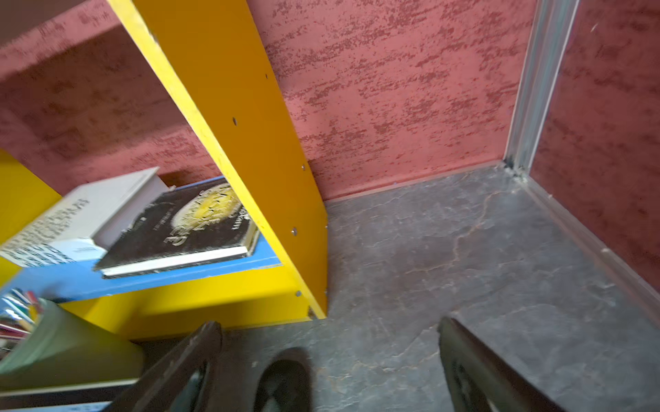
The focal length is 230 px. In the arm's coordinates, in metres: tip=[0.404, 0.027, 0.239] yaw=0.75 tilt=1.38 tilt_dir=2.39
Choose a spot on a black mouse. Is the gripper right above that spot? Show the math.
Black mouse: pixel (282, 381)
Going straight down, the gripper lands: below the picture
Gap right in the picture ~ -0.113 m
Gap up in the picture ~ 0.042 m
Picture right, in the arm's axes = (cos(yaw), sin(yaw)) = (cos(0.75), sin(0.75)) = (0.732, 0.682)
Picture up, in the arm's axes = (-sin(yaw), cos(yaw)) = (-0.682, 0.732)
Move = gap right * picture right + gap up * picture up = -0.113 * (0.732, 0.682) + 0.042 * (-0.682, 0.732) = (-0.111, -0.046) m
New position = tip + move = (0.404, 0.027) + (-0.111, -0.046) = (0.293, -0.019) m
Length of the move = sqrt((-0.111)**2 + (-0.046)**2) = 0.120 m
Lined up (within 0.02 m)? 0.120 >= 0.02, so no
